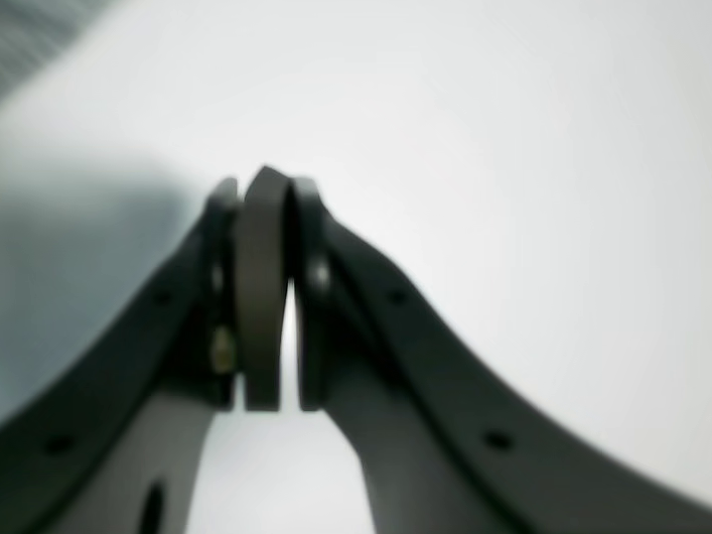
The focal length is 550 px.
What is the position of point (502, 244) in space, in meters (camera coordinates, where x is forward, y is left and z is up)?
(0.237, -0.059, 0.010)

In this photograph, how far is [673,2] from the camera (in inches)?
10.23

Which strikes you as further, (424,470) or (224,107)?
(224,107)

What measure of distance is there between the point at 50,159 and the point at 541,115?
192 millimetres

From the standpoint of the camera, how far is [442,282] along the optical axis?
0.227m

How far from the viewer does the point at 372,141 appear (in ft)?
0.694

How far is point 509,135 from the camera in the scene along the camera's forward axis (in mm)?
235

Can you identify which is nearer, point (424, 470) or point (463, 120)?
point (424, 470)

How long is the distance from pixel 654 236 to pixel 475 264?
88mm

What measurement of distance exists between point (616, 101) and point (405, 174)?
0.105 meters

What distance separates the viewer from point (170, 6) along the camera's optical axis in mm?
180

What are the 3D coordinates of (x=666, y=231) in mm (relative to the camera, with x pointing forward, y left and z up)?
(264, -136, 16)

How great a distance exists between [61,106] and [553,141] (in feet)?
0.632

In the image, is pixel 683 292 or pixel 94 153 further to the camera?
pixel 683 292

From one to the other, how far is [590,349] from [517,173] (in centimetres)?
8.3

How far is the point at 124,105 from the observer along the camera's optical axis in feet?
0.577

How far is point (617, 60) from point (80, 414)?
26.1cm

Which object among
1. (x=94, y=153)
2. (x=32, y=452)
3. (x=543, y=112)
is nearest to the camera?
(x=32, y=452)

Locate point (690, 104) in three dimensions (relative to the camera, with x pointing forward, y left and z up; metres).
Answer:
(0.265, -0.148, 0.073)

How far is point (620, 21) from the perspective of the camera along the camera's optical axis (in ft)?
0.820

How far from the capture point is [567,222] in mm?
247

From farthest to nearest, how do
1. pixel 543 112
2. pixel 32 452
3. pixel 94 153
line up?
pixel 543 112 → pixel 94 153 → pixel 32 452

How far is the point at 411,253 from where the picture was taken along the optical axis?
220 mm
